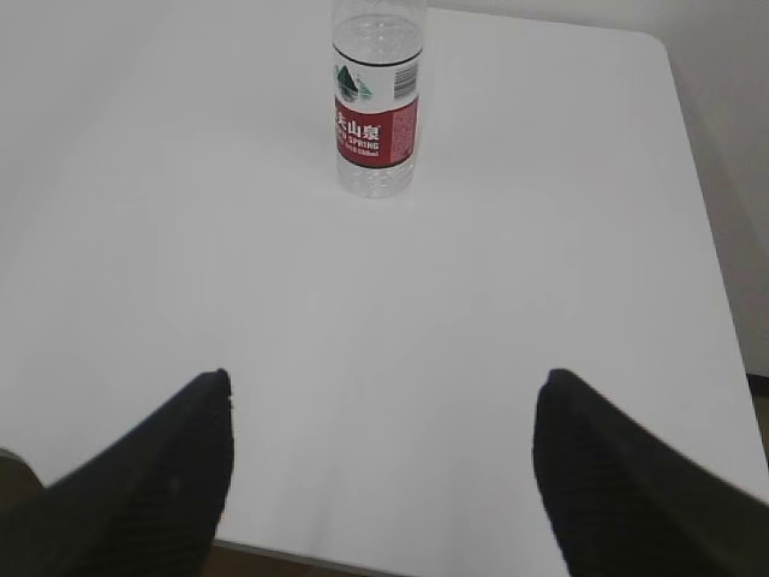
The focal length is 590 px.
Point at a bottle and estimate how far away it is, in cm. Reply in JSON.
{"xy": [377, 35], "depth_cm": 37.9}
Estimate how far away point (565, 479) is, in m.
0.10
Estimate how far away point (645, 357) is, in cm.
40.0
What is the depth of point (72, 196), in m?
0.47
